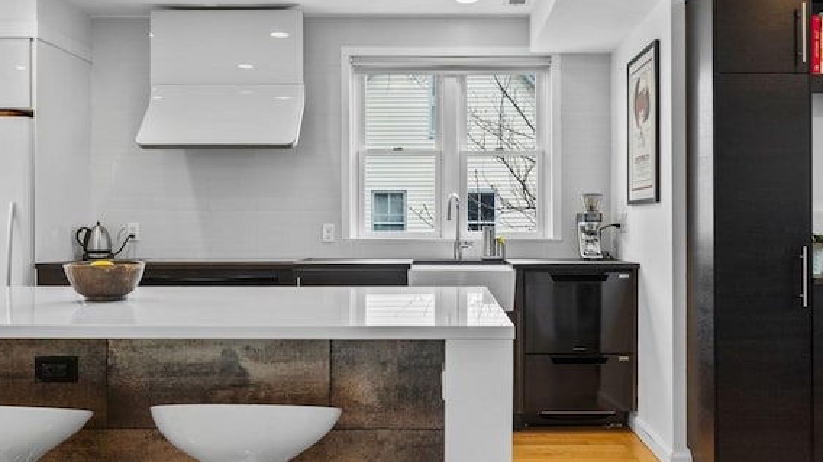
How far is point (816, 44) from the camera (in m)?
3.389
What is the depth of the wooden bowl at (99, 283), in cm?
249.8
